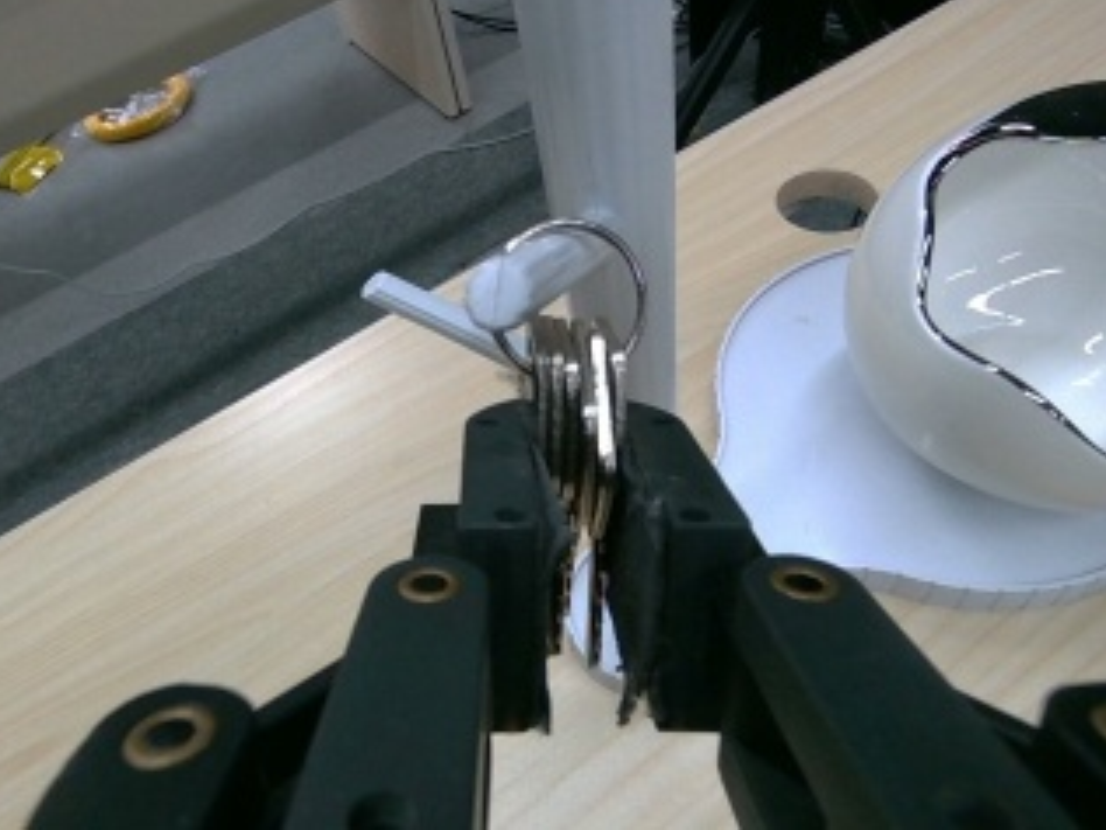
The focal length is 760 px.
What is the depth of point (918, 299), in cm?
21.7
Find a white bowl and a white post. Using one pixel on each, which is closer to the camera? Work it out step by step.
White bowl: pixel (1051, 271), depth ~ 26.9 cm
White post: pixel (593, 33), depth ~ 12.2 cm
Compare the depths: 12.2 < 26.9
Answer: white post
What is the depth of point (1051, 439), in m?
0.201
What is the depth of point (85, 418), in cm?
130.5
